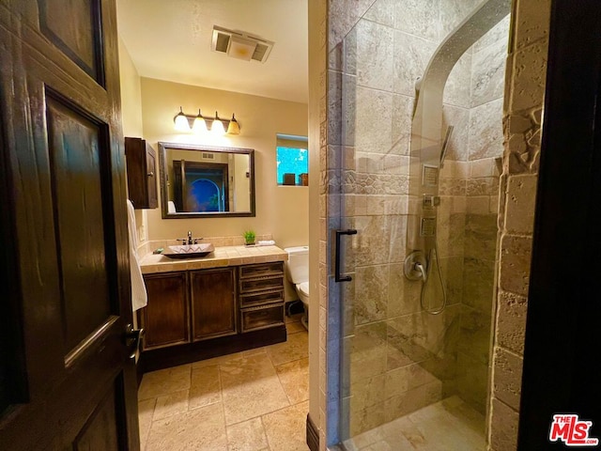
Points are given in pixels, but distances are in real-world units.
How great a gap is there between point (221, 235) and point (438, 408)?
2.39m

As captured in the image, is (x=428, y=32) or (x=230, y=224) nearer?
(x=428, y=32)

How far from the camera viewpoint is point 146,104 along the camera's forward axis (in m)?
2.35

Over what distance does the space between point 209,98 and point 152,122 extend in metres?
0.63

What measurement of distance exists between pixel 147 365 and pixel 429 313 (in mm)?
2245

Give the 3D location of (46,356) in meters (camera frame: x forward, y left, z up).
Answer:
(0.47, 0.50, -0.26)

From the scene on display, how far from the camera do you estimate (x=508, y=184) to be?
1.48ft

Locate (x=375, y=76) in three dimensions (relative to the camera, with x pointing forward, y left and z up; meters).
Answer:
(1.22, -0.39, 0.77)

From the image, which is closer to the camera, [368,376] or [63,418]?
[63,418]

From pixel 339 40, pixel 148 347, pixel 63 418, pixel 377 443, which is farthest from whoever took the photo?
pixel 148 347

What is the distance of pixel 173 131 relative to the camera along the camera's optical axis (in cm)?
245

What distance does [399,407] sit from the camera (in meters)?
1.43

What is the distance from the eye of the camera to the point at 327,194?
1.16 m

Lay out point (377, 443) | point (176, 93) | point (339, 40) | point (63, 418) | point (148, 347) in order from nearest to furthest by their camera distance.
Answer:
1. point (63, 418)
2. point (339, 40)
3. point (377, 443)
4. point (148, 347)
5. point (176, 93)

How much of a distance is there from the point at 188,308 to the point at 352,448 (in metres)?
1.57

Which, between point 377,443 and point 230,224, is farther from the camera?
point 230,224

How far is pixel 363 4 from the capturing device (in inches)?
45.6

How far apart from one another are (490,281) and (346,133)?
42.5 inches

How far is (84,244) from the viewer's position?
25.0 inches

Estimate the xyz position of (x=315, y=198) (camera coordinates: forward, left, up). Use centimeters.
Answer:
(126, -8, 14)

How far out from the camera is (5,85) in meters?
0.40

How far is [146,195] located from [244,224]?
1.08m

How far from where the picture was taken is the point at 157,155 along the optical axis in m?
2.40
